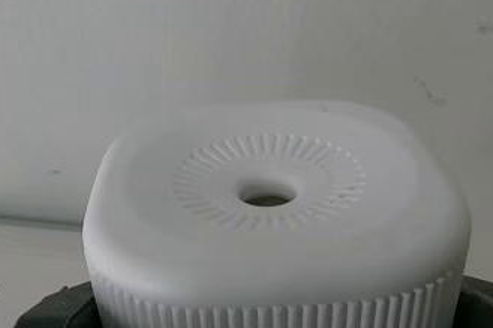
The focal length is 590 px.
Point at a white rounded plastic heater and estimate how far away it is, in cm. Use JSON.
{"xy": [276, 268], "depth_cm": 7.2}
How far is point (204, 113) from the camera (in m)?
0.110
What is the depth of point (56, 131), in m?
0.211
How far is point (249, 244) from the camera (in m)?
0.076
